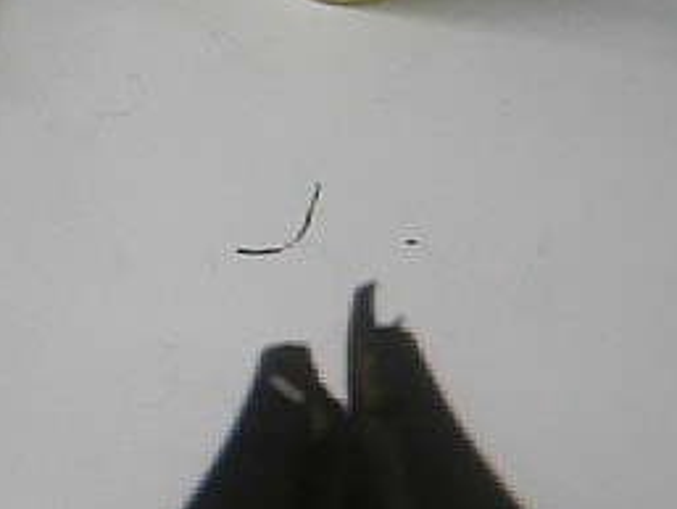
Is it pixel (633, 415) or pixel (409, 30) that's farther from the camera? Pixel (409, 30).
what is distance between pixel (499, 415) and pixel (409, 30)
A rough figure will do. About 14 cm.
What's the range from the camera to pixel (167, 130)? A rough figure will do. About 44 cm.
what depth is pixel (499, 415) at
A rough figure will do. About 40 cm.
